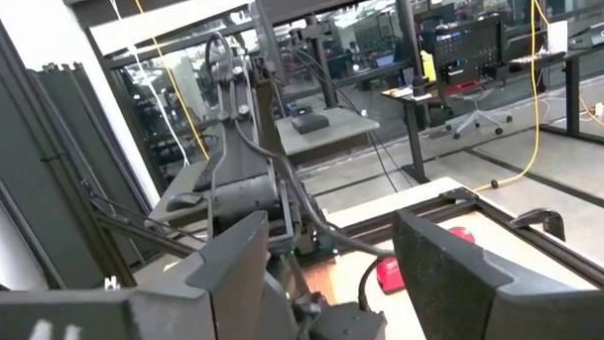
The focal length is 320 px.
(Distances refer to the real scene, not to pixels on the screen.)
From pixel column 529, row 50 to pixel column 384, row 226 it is 237.6 centimeters.
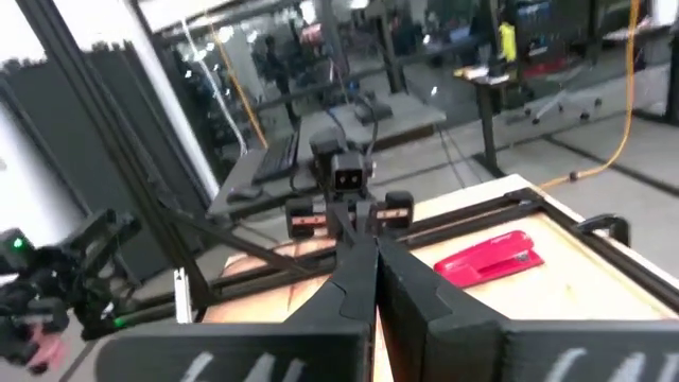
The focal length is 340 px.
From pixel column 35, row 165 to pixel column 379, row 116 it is 269.7 centimeters.
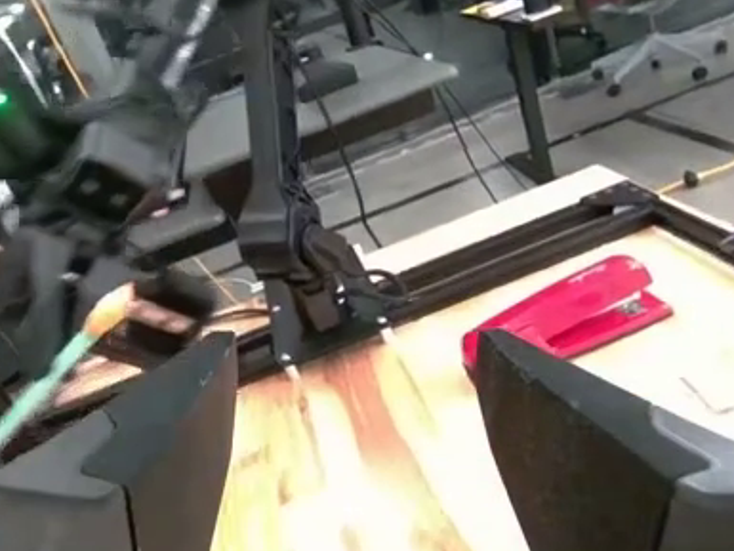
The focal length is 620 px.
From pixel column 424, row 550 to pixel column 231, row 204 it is 64.9 centimeters.
